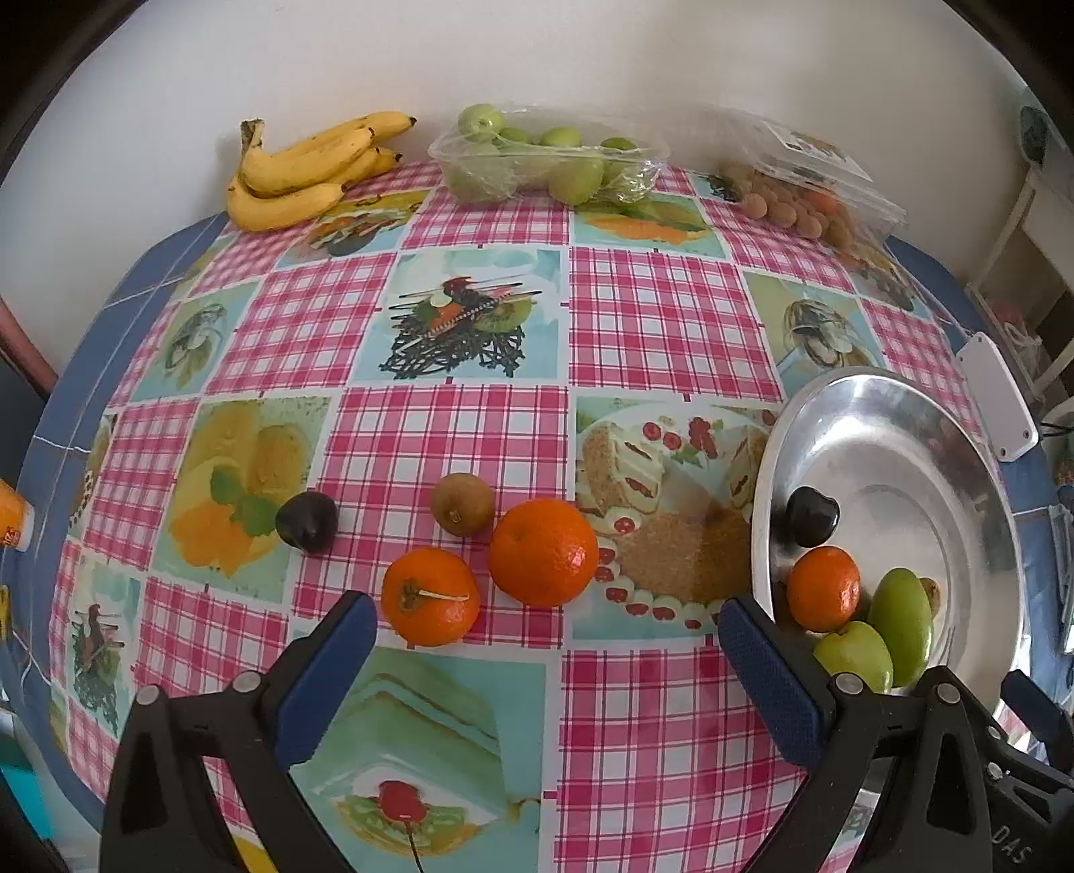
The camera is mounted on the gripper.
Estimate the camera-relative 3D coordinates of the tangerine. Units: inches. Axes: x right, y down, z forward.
[-1.5, 1.6, 5.1]
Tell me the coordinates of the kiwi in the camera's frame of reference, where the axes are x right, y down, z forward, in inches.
[-1.2, 0.5, 6.2]
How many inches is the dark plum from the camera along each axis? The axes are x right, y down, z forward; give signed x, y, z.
[-3.9, 0.8, 6.1]
